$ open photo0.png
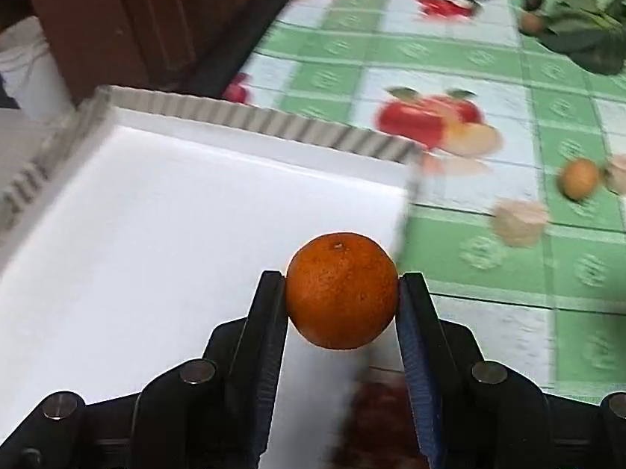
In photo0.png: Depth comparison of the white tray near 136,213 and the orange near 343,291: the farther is the white tray.
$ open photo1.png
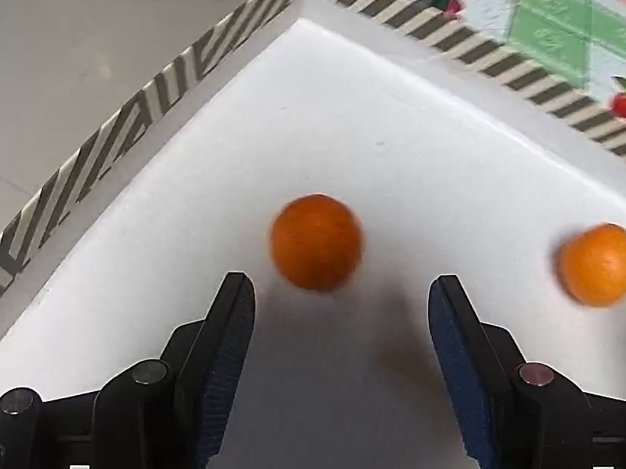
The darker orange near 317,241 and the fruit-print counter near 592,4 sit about 32 centimeters from each other.
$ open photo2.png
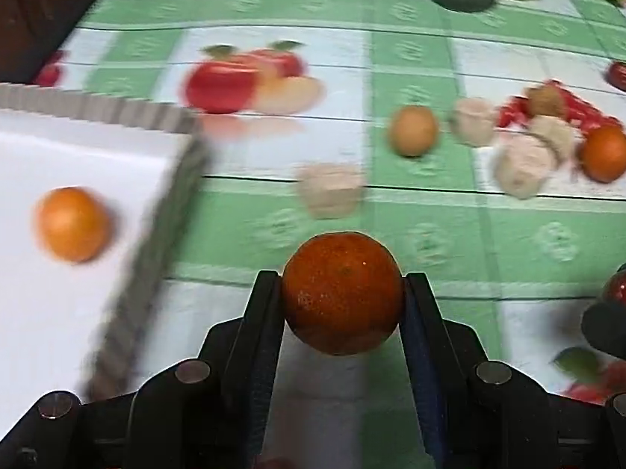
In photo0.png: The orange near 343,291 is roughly 3 centimeters across.
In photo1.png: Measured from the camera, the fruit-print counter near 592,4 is 31 centimeters away.
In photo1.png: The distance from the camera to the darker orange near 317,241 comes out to 14 centimeters.
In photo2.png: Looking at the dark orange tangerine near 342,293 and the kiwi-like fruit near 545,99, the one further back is the kiwi-like fruit.
